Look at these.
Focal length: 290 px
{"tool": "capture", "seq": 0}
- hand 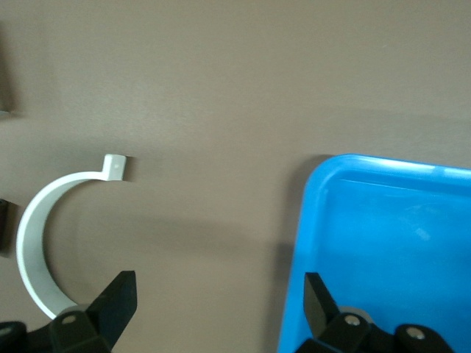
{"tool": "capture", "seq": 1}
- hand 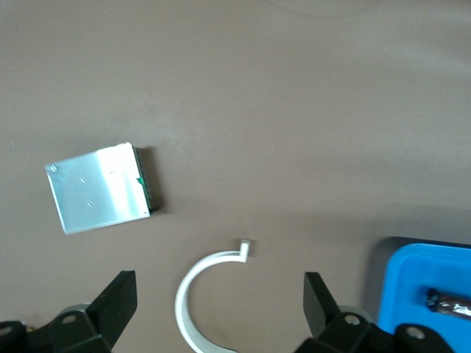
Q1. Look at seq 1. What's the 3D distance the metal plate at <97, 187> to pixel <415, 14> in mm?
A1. 459 millimeters

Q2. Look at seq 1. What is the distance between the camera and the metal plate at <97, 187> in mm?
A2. 379 millimeters

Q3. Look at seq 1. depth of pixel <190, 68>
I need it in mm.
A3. 387 millimeters

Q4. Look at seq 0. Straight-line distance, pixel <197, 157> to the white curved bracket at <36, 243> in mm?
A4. 192 millimeters

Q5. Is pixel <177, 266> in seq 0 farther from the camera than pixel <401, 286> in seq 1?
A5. No

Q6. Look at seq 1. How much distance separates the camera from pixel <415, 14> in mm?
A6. 348 millimeters

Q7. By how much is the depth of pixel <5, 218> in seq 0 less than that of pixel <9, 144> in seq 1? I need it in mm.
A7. 128 millimeters

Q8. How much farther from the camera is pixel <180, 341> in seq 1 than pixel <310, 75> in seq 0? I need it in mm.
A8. 171 millimeters

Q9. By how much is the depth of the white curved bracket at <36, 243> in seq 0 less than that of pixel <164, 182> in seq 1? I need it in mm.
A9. 112 millimeters

